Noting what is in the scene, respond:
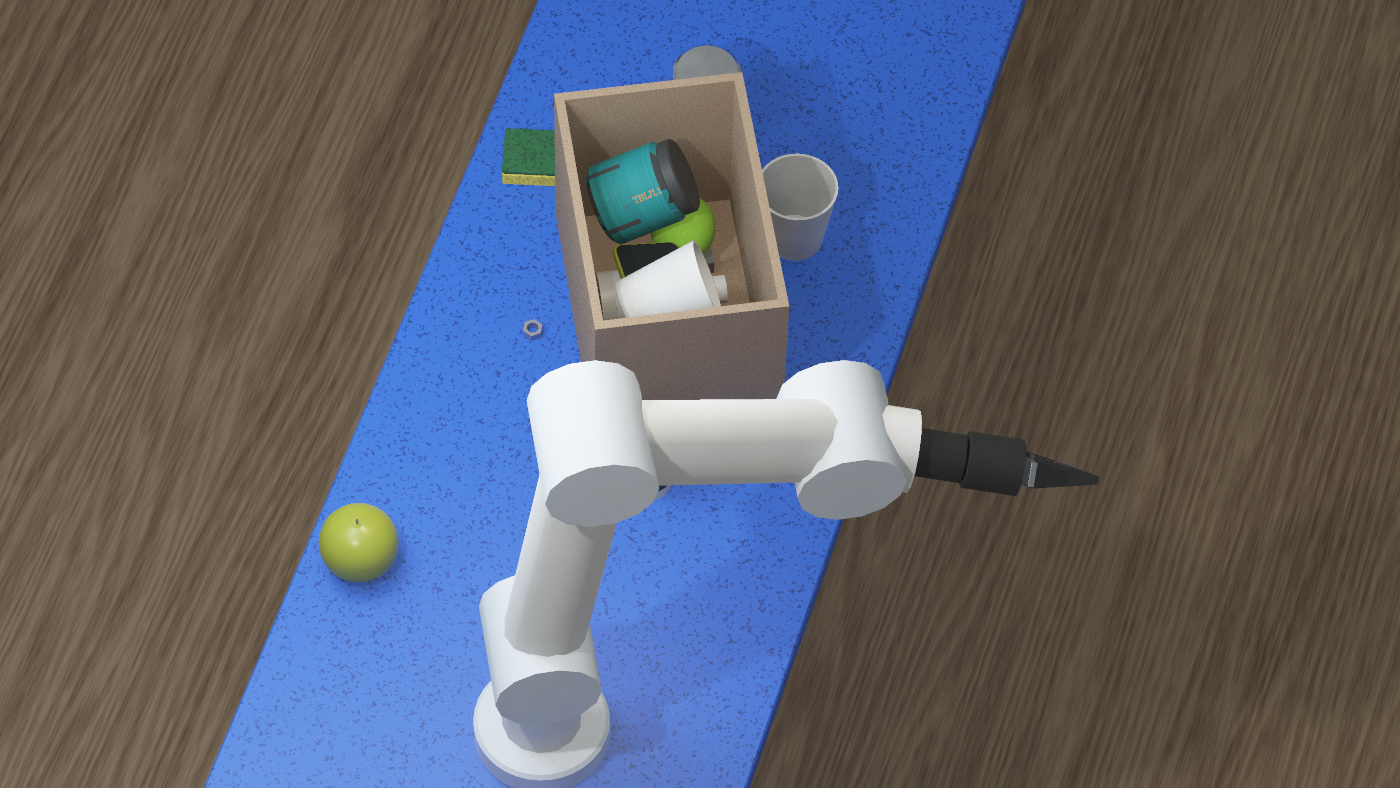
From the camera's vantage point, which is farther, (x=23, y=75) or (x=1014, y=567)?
(x=23, y=75)

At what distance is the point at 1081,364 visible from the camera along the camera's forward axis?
18.909 feet

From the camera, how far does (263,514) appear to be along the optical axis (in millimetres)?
5623

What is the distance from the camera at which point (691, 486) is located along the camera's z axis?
483.1cm

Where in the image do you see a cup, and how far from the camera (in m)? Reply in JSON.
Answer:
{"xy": [669, 285], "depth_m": 4.761}

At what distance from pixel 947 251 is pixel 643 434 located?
67.42 inches

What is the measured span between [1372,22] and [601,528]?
2128mm

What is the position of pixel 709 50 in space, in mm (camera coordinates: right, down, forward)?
(10, -373, 5003)

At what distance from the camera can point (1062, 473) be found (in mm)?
4400

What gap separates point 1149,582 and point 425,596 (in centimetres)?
118.1

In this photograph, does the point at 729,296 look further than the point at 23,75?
No

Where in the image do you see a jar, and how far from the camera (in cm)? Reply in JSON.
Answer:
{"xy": [642, 190], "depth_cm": 483.3}

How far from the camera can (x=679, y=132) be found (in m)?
4.908

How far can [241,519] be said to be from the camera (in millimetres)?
5618

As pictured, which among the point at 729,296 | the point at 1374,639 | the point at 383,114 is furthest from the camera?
the point at 383,114

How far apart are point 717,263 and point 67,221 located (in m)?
1.201

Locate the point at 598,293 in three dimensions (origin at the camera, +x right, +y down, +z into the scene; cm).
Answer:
(-10.8, -10.7, 490.4)

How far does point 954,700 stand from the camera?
18.045 ft

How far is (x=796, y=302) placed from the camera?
16.270ft
